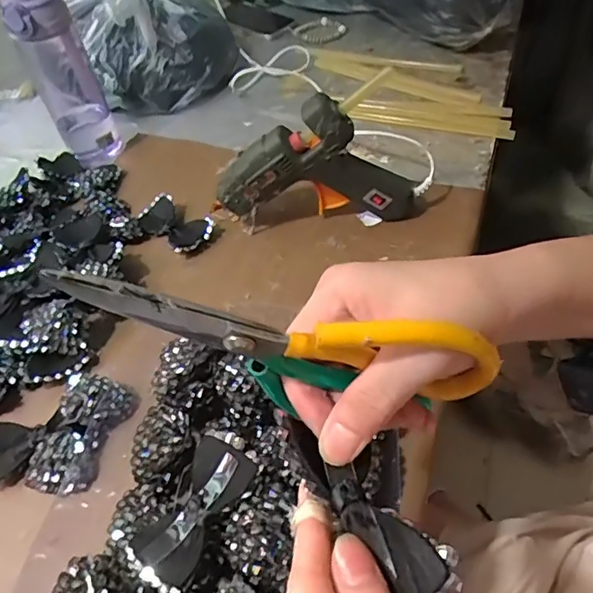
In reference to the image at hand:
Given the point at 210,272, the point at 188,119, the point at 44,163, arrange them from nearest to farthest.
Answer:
1. the point at 210,272
2. the point at 44,163
3. the point at 188,119

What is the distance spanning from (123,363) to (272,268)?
0.550ft

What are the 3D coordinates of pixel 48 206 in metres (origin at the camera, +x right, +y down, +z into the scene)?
(-0.281, -0.103, 0.612)

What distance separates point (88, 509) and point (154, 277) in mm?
228

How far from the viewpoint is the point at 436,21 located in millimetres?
768

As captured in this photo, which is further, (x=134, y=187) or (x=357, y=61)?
(x=357, y=61)

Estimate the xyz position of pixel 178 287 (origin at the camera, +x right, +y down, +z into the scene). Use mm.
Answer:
(-117, -10, 535)

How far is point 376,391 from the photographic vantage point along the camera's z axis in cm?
21.2

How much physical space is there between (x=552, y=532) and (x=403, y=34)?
28.70 inches

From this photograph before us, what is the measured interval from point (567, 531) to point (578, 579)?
0.340 feet

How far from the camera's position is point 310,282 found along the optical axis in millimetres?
526

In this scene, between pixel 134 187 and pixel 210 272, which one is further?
pixel 134 187

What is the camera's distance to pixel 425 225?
0.54 metres

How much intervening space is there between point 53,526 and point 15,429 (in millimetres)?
91

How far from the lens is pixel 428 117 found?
687 mm

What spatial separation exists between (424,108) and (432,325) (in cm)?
57.2

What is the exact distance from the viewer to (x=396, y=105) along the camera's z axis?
0.70 metres

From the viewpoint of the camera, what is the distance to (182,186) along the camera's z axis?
0.66 metres

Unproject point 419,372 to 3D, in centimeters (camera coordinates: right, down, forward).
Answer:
(4.9, 3.0, 20.9)

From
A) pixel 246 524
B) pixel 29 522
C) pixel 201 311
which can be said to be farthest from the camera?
pixel 29 522

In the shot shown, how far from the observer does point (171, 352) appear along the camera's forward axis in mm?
414

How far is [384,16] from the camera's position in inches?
33.07

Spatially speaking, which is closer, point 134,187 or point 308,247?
point 308,247
